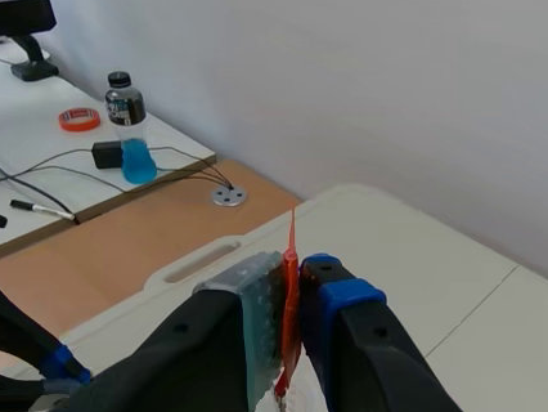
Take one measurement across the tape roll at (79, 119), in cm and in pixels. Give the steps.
True size ≈ 10.6 cm
Edges: (58, 119), (100, 119)
Size in pixels = 100 - 58 = 42 px
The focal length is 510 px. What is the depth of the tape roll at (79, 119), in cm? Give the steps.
Depth = focal length · true size / size in pixels = 510 · 10.6 / 42 = 128.7 cm
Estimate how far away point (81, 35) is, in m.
1.409
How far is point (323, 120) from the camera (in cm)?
92.0
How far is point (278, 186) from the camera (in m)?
1.118
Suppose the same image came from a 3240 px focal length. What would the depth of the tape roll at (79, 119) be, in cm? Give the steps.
Depth = focal length · true size / size in pixels = 3240 · 10.6 / 42 = 817.7 cm
